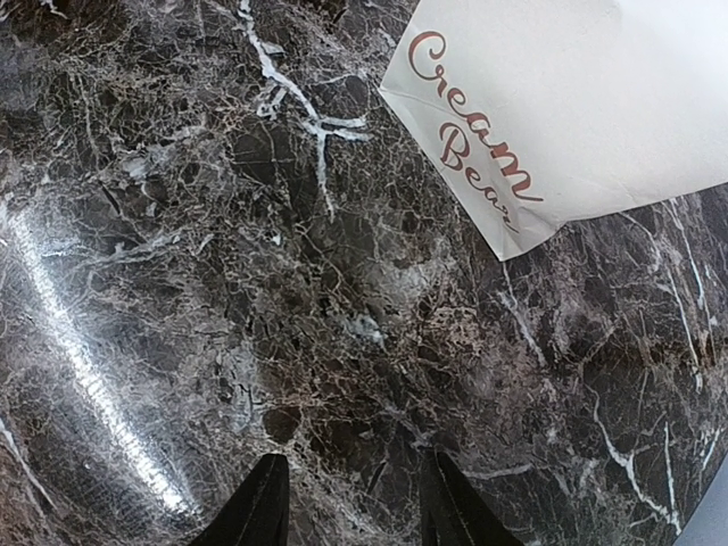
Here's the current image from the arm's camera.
- Which is at less depth: point [472, 435] or point [609, 157]?
- That would be point [609, 157].
- From point [449, 373], how far is point [402, 428]?
- ~0.033 meters
- From the camera, how far is point [50, 303]?
- Somewhere near 0.141 meters.
- Give the depth of point [449, 373] relative to the camera.
- The depth is 0.173 meters.
- what is distance of point [402, 428] to the camera
- The camera is 0.164 meters from point [402, 428].
- Distance of point [57, 273] from the lens?
- 0.144 meters, roughly.
- dist point [68, 372] to point [609, 157]?
- Roughly 0.221 meters in a straight line.
